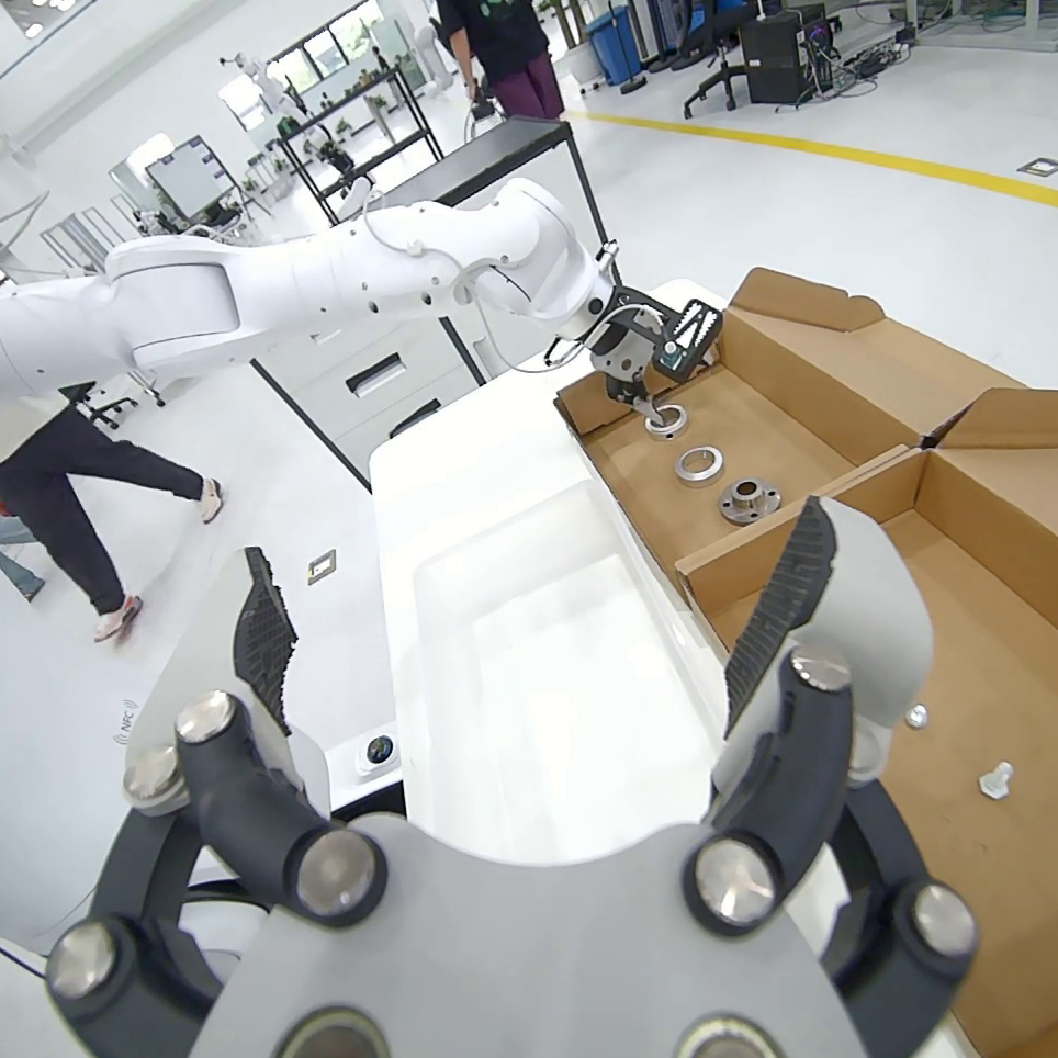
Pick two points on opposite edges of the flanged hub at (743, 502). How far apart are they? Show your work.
Actual span ≈ 5.6 cm
Edges: (721, 514), (774, 487)
Span in the image = √((774 - 721)² + (514 - 487)²) = 59 px
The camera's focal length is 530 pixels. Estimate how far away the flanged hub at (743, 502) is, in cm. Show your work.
Depth = focal length · actual span / span in the image = 530 · 5.6 / 59 = 50.3 cm
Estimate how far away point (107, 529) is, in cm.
282.3
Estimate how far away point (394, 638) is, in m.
0.58
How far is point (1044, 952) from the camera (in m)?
0.24
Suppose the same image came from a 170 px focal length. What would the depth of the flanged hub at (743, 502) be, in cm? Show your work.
Depth = focal length · actual span / span in the image = 170 · 5.6 / 59 = 16.1 cm
